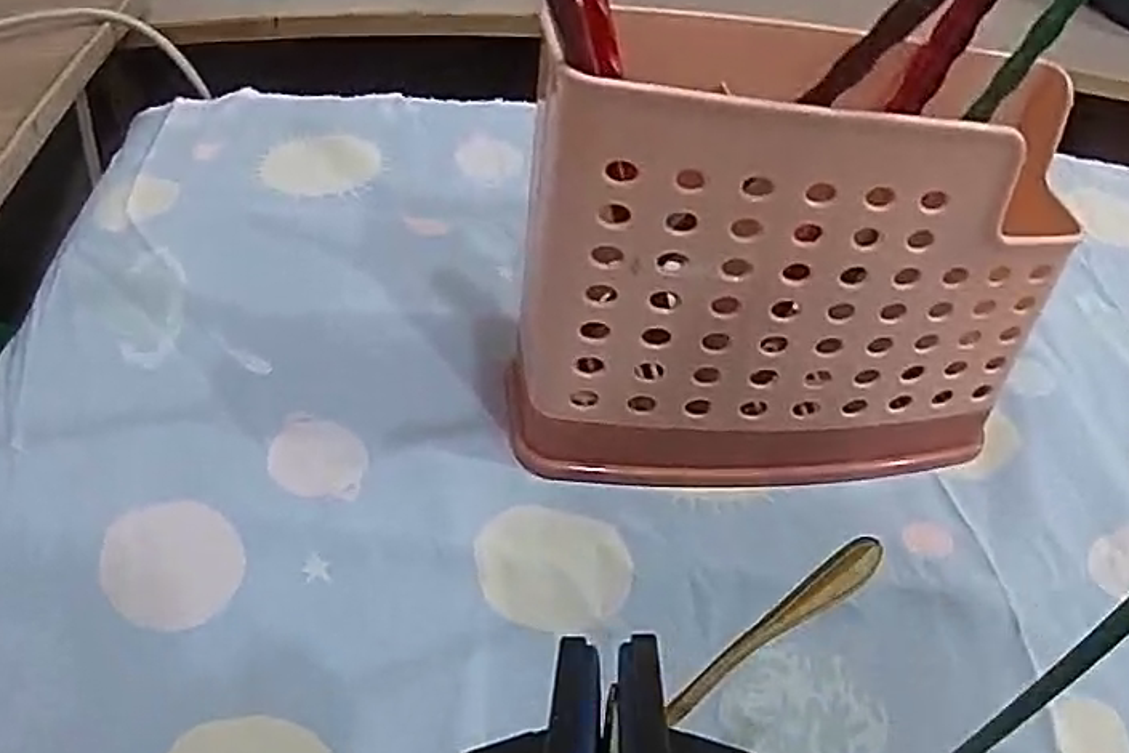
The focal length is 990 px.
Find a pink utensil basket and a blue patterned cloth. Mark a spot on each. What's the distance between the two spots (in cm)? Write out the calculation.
Pink utensil basket: pixel (761, 289), depth ≈ 28.8 cm
Blue patterned cloth: pixel (236, 571), depth ≈ 28.5 cm
Difference in the image plane ≈ 18.1 cm
Depth difference = 28.8 − 28.5 = 0.3 cm
Distance = √(difference in the image plane² + depth difference²) = √(18.1² + 0.3²) = 18.1 cm
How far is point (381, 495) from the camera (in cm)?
31.3
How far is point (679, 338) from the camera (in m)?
0.300
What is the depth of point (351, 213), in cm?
42.3
